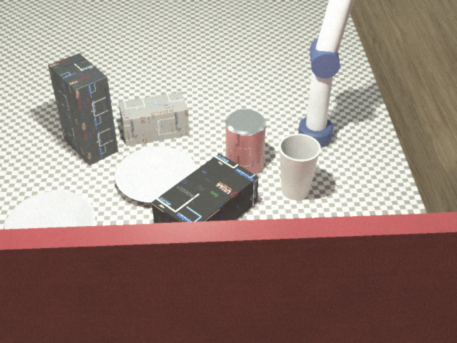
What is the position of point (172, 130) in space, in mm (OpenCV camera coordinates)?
(-111, -81, 1273)

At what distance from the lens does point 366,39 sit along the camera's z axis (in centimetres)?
313.9

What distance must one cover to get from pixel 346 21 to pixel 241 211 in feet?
1.22

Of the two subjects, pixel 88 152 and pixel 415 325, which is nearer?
pixel 415 325

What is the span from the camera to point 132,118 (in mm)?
1228

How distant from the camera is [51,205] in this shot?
1138mm

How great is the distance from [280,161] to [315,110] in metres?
0.16

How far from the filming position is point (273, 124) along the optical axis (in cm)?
132.2

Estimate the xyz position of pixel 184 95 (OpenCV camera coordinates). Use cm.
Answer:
(-9.5, -16.5, 139.5)

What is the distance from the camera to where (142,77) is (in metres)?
1.44

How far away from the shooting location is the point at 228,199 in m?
1.07

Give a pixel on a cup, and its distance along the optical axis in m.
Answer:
[298,169], 1.099 m

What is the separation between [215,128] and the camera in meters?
1.31

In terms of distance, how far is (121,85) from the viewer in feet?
4.66

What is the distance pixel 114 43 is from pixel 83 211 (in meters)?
0.57

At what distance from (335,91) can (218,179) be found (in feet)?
1.43

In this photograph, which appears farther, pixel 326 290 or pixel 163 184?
pixel 163 184
